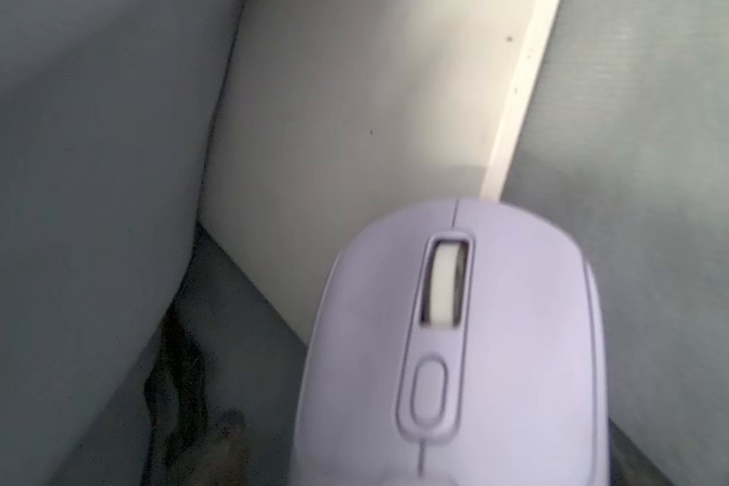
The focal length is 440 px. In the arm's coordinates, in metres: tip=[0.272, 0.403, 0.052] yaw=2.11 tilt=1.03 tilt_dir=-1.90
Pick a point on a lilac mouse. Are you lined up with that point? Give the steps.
Lilac mouse: pixel (457, 399)
Going straight down, the gripper lands at: (407, 445)
Offset right in the image ~ 0.025 m
Offset up in the image ~ 0.013 m
Image right, in the arm's axes = (cos(yaw), sin(yaw)) = (cos(2.11), sin(2.11)) = (-0.513, 0.858)
Image up, in the arm's axes = (-sin(yaw), cos(yaw)) = (-0.858, -0.513)
Move = offset right * image right + offset up * image up = 0.025 * (-0.513, 0.858) + 0.013 * (-0.858, -0.513) = (-0.024, 0.015) m
Goal = tip + move = (0.272, 0.403) + (-0.024, 0.015) = (0.248, 0.418) m
Distance to move = sqrt((-0.024)**2 + 0.015**2) = 0.028 m
Lined up (within 0.02 m)? 0.028 >= 0.02, so no
